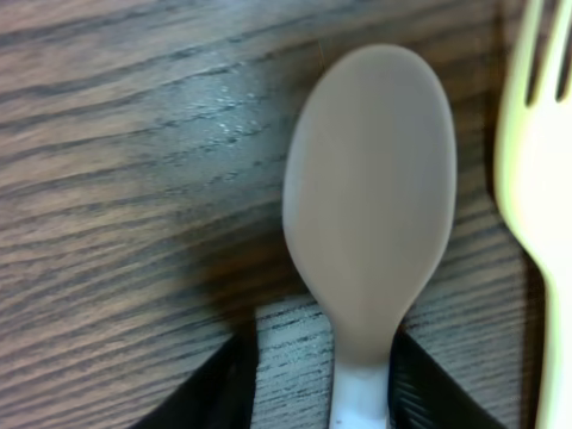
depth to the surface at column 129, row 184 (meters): 0.083
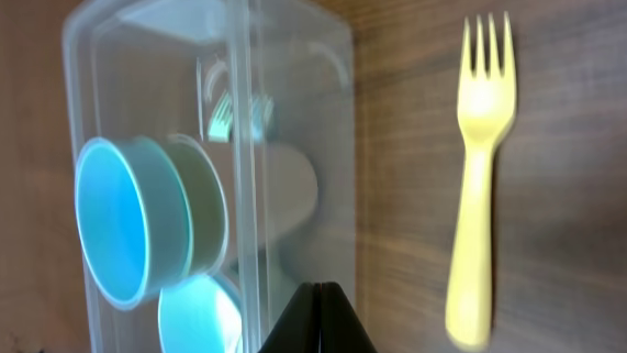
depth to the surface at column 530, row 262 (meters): 0.166
